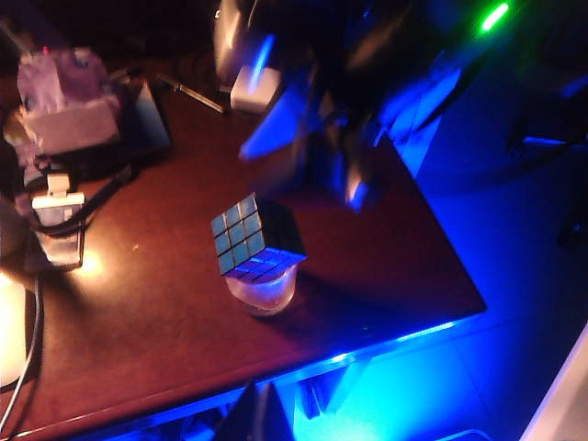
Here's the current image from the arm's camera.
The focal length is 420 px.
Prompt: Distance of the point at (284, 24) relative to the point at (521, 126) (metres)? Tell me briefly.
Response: It's about 1.84 metres.

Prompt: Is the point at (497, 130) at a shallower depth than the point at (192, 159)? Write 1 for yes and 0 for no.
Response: 0

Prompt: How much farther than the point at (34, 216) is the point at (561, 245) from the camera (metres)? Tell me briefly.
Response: Looks like 0.97 metres.

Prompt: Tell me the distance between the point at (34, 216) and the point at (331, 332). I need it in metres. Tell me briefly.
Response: It's about 0.39 metres.

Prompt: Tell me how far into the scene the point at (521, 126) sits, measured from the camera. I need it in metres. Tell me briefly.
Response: 1.79 metres from the camera.

